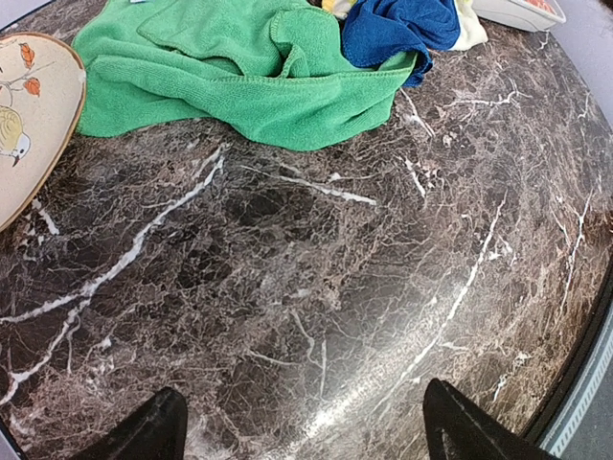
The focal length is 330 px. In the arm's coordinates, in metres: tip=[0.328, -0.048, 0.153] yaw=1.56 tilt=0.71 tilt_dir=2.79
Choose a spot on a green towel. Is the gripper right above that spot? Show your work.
Green towel: at (261, 66)
Going straight down, the gripper lands at: (251, 353)
Gap right in the image: about -0.005 m, after correcting for the viewing angle (in raw pixels, the point is right of the landing spot)
Gap up in the image: about 0.208 m
Image right, in the arm's axes = (cos(yaw), sin(yaw)) = (cos(1.56), sin(1.56)) = (0.011, 1.000)
Image up, in the arm's axes = (-sin(yaw), cos(yaw)) = (-1.000, 0.011)
Move = gap right * image right + gap up * image up = -0.005 * (0.011, 1.000) + 0.208 * (-1.000, 0.011) = (-0.208, -0.003) m
Goal = tip + move = (0.328, -0.048) + (-0.208, -0.003) = (0.120, -0.051) m
Length of the move = sqrt((-0.208)^2 + (-0.003)^2) = 0.208 m
Lined up (within 0.02 m)? 0.208 >= 0.02, so no
